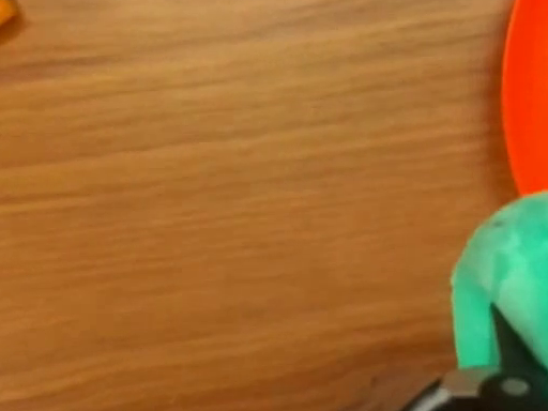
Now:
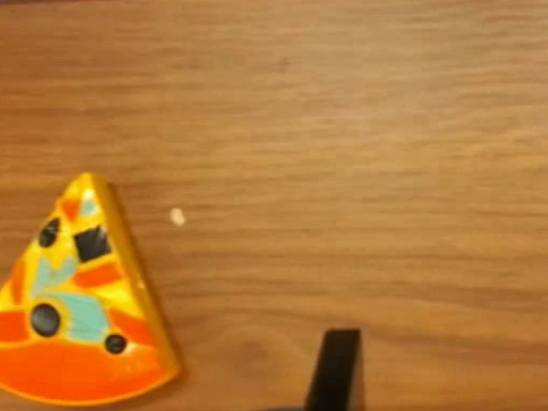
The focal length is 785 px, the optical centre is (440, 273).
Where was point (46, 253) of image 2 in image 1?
out of view
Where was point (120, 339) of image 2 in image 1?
out of view
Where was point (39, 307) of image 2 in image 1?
out of view
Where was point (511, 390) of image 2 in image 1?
[329, 0]
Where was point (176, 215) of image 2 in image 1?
out of view
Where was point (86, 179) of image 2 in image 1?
out of view
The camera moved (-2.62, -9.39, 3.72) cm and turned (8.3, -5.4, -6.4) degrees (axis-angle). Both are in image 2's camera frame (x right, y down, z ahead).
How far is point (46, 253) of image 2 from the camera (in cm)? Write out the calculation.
Same point in image 1: out of view, so can't triangulate
Depth ≈ 24.3 cm
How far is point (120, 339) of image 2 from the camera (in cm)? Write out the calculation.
Same point in image 1: out of view, so can't triangulate
Depth ≈ 24.1 cm
